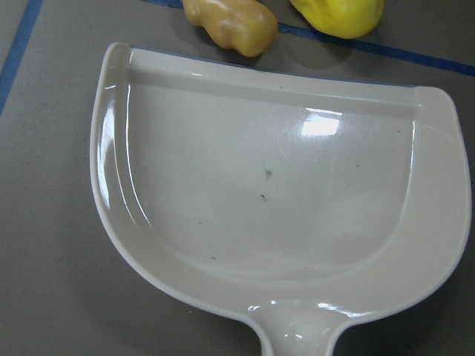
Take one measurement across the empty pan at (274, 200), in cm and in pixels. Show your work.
Actual size ≈ 17.8 cm
Edges: (257, 335), (294, 76)
Size in pixels = √((294 - 257)² + (335 - 76)²) = 262 px
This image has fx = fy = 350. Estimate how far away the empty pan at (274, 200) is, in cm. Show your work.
Distance from the camera = focal length × actual size / size in pixels = 350 × 17.8 / 262 = 23.8 cm
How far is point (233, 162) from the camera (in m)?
0.235
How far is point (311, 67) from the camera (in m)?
0.265
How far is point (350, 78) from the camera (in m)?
0.268
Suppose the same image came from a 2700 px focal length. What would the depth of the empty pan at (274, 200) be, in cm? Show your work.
Distance from the camera = focal length × actual size / size in pixels = 2700 × 17.8 / 262 = 183.4 cm
